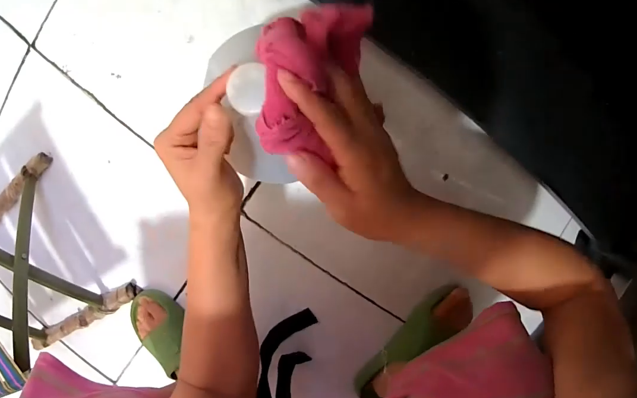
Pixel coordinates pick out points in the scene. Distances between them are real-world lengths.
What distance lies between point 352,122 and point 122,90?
43.3cm

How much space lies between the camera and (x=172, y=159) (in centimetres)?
26.9

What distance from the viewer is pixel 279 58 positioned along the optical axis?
0.765 feet

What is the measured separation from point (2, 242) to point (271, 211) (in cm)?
58.9

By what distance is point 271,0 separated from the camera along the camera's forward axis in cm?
48.7

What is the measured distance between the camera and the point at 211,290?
0.310m

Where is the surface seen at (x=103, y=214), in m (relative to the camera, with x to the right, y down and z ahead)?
(-0.362, 0.036, 0.548)

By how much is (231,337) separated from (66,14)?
0.593 m

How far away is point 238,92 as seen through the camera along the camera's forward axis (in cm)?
24.1

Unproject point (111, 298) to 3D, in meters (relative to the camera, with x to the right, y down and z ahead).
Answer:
(-0.357, 0.188, 0.558)

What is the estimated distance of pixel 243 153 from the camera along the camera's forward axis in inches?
13.27

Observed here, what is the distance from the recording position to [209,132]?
0.243m

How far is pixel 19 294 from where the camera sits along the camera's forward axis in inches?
14.46

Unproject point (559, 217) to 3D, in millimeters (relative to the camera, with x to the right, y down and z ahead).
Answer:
(438, 47, 560)

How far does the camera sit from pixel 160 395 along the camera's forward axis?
34.6 cm

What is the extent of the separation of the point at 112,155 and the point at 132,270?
0.204m
